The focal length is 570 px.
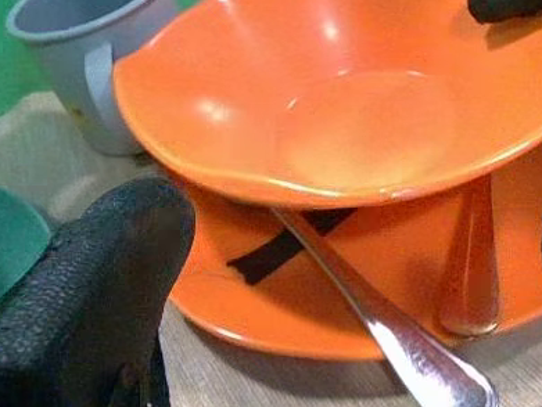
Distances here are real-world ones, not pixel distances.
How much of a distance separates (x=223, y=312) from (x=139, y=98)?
91 millimetres

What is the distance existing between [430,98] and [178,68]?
113 millimetres

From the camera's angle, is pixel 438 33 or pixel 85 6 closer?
pixel 438 33

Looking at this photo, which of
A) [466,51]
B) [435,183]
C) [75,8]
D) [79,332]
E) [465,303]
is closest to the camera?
[79,332]

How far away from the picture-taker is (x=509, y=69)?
0.217 metres

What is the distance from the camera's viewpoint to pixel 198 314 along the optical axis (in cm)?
19.7

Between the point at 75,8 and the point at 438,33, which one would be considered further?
the point at 75,8

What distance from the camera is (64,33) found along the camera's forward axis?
9.46 inches

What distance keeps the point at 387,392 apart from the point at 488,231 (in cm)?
6.7

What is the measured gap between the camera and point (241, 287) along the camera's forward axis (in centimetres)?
20.6

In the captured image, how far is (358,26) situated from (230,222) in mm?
120

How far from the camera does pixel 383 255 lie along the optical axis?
20.3 centimetres

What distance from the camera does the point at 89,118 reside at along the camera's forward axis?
270 mm

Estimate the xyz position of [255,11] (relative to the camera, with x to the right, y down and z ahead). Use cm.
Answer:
(-0.8, -9.4, 27.1)

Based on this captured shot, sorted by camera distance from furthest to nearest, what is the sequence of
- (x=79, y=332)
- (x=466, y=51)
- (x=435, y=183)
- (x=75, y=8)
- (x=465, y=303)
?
1. (x=75, y=8)
2. (x=466, y=51)
3. (x=465, y=303)
4. (x=435, y=183)
5. (x=79, y=332)

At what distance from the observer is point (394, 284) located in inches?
7.61

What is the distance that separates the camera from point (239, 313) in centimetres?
19.5

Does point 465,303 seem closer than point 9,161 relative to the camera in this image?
Yes

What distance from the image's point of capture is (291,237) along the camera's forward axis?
21.9 centimetres

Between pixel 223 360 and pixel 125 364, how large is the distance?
0.128 metres

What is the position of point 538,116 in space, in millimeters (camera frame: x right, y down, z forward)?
(87, -28, 174)

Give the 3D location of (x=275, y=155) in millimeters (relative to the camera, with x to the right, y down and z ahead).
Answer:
(2, -21, 247)
